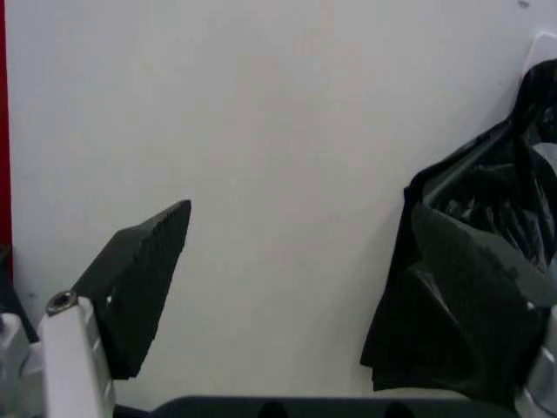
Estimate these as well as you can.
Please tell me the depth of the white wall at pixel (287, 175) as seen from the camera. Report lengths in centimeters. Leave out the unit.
43.7
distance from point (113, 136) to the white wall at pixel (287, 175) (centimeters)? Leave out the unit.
26.9
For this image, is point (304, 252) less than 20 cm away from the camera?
Nope
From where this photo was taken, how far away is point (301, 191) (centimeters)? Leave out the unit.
44.1
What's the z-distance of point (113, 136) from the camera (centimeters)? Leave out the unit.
42.8
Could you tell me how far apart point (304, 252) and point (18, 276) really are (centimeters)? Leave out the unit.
48.1
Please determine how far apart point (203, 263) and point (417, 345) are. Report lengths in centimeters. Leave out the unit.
35.6
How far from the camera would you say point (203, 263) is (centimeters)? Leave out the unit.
46.5
